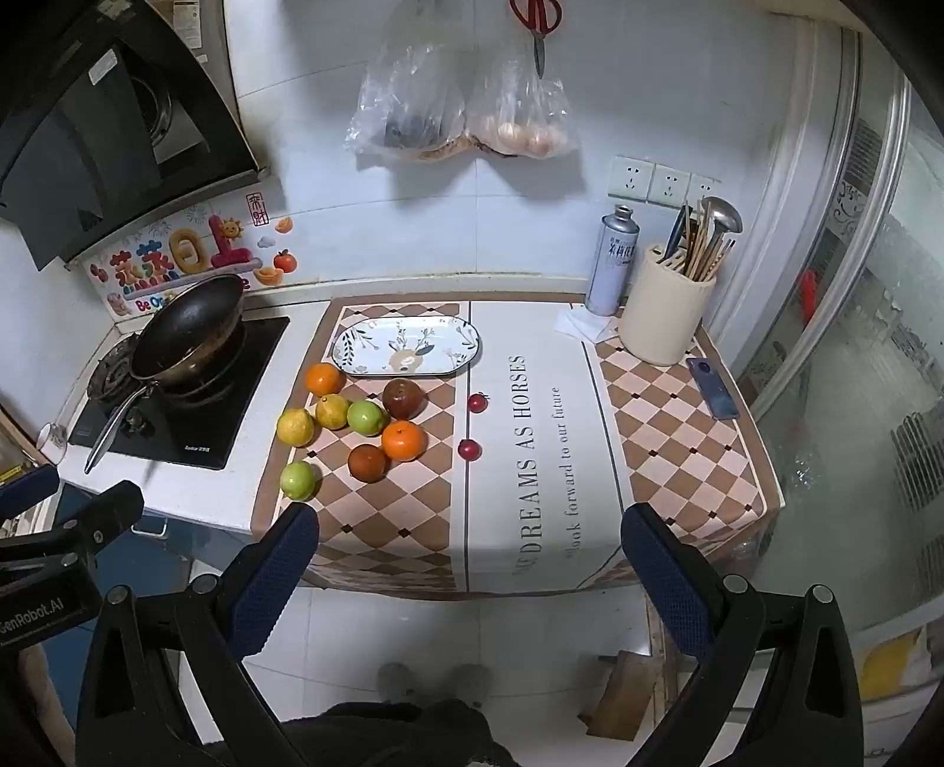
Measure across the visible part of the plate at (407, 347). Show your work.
Real span ~ 28.4 cm
Edges: (332, 348), (479, 345)
Span in the image = sqrt((479 - 332)**2 + (348 - 345)**2) = 147 px
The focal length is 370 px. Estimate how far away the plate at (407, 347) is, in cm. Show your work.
Depth = focal length * real span / span in the image = 370 * 28.4 / 147 = 71.5 cm
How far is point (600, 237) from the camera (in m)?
0.65
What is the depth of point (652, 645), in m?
0.93
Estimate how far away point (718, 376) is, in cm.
63.6
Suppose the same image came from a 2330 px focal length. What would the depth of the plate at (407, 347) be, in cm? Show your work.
Depth = focal length * real span / span in the image = 2330 * 28.4 / 147 = 450.1 cm
